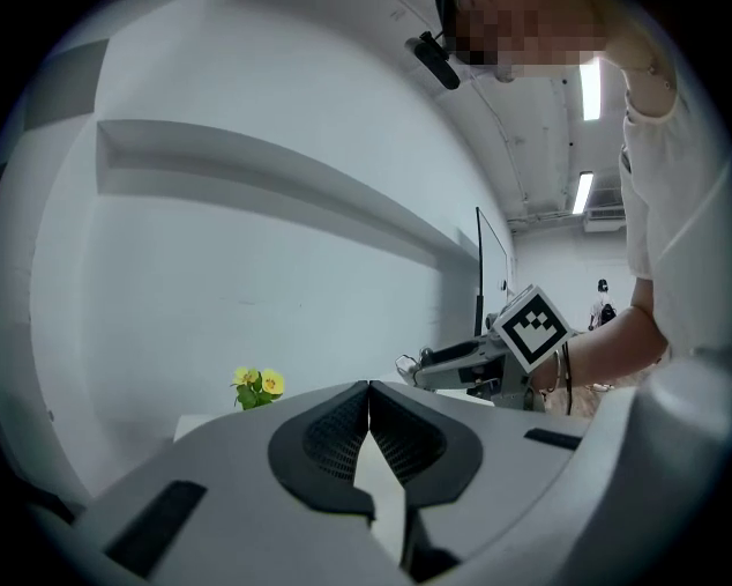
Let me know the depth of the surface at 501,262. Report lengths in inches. ~56.6 in
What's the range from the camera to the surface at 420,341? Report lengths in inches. ~41.0 in
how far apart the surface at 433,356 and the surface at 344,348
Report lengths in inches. ~19.7 in
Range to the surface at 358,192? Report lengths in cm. ~60.1 cm
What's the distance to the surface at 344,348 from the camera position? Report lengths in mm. ~693 mm
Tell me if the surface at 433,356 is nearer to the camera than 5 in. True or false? false
